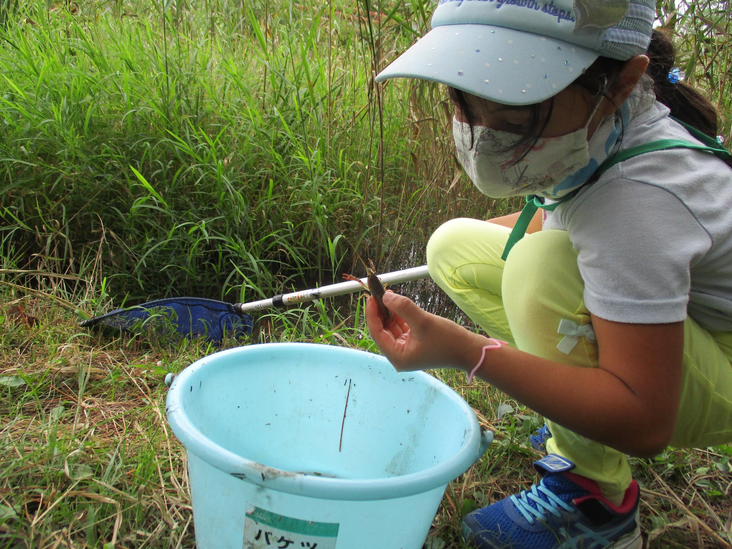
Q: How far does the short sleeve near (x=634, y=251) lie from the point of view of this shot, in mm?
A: 756 millimetres.
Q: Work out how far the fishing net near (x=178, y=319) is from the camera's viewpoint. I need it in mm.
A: 1379 millimetres.
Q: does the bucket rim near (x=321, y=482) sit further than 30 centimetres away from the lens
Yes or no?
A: Yes.
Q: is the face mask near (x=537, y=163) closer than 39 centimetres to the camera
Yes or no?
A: No.
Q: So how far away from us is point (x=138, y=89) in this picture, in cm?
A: 163.8 centimetres.
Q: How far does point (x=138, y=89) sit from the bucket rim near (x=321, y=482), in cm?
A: 114.4 centimetres.
